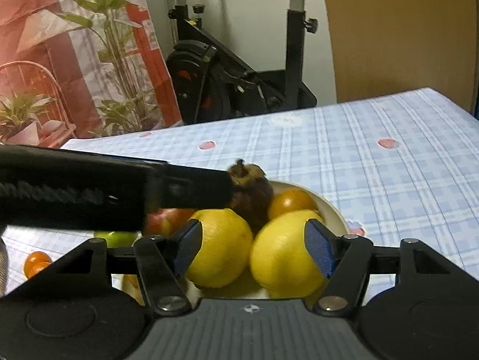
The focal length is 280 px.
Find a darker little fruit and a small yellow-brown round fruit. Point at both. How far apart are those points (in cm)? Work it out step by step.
Darker little fruit: at (252, 191), depth ≈ 22.9 cm
Small yellow-brown round fruit: at (293, 198), depth ≈ 22.0 cm
Offset in the image plane ≈ 3.3 cm
Depth offset = 22.9 - 22.0 = 0.9 cm
Straight-line distance = √(offset in the image plane² + depth offset²) = √(3.3² + 0.9²) = 3.4 cm
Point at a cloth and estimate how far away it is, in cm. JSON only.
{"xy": [408, 165], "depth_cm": 28.2}
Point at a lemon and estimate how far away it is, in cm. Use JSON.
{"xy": [219, 261], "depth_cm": 18.3}
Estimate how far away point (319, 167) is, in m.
0.32
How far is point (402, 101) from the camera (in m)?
0.42
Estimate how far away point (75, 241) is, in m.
0.29
